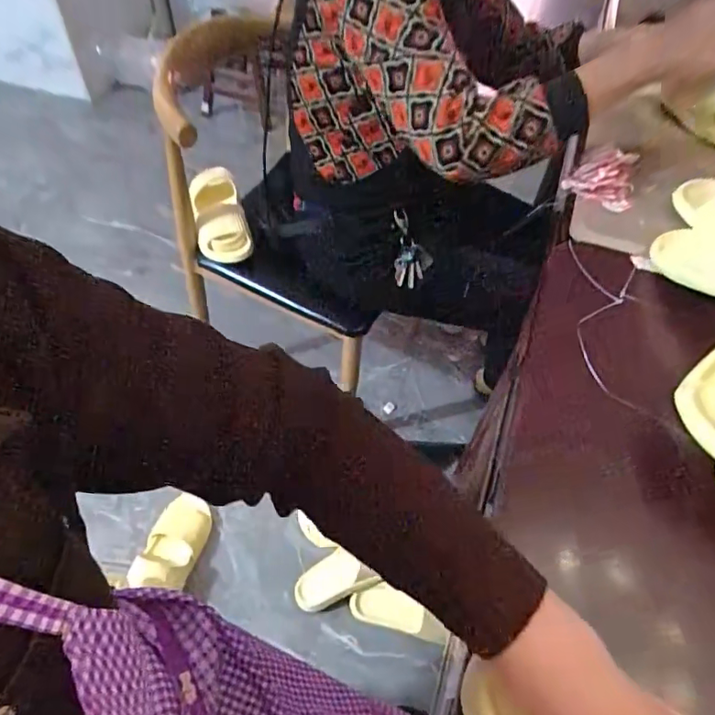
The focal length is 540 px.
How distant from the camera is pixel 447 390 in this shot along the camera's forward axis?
1.49 m

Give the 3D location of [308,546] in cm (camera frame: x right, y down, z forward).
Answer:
(-10.6, 40.9, 115.6)

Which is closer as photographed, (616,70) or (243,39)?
(616,70)

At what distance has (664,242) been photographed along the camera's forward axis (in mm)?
593

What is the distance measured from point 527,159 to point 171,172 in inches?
22.23

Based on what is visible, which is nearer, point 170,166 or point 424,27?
point 424,27

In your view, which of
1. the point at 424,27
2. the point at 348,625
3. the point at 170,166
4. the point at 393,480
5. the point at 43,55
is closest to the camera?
the point at 393,480

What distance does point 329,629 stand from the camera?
1052 mm

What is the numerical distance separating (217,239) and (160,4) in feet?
4.46

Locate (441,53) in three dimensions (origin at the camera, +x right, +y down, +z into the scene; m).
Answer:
(0.105, -0.379, 0.667)

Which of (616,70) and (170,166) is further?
(170,166)

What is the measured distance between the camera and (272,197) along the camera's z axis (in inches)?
39.60

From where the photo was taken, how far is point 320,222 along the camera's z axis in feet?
3.24

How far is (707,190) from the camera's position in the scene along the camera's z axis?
65.2 centimetres

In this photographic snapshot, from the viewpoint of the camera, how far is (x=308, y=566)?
45.25 inches

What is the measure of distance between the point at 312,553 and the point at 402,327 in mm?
653

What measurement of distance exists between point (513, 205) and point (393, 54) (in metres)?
0.32

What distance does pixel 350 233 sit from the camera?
0.98m

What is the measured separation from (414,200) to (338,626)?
81.6 centimetres

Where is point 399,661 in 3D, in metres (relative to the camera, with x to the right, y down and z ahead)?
(0.079, 0.574, 1.010)

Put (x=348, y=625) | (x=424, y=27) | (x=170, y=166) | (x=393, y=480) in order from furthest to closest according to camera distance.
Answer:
(x=348, y=625), (x=170, y=166), (x=424, y=27), (x=393, y=480)

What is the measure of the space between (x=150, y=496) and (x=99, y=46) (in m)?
1.91

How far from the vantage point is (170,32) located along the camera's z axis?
1.96 metres
